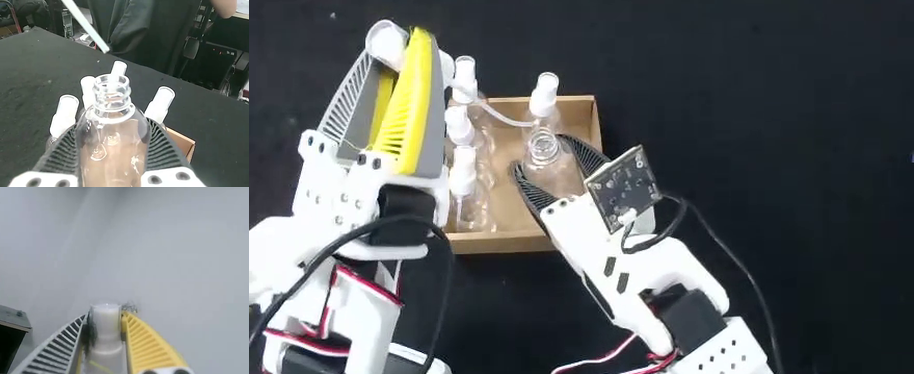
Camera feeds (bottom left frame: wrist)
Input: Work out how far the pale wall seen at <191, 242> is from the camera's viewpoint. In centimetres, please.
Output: Looks like 73.8 centimetres.
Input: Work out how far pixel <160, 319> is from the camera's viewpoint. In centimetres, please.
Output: Looks like 72.2 centimetres.
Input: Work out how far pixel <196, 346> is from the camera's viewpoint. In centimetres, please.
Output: Looks like 59.3 centimetres.
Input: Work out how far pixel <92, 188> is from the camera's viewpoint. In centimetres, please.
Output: Looks like 135.4 centimetres.
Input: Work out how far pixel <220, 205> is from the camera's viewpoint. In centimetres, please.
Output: Looks like 70.0 centimetres.
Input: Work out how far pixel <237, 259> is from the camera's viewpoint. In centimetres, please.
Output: Looks like 59.0 centimetres.
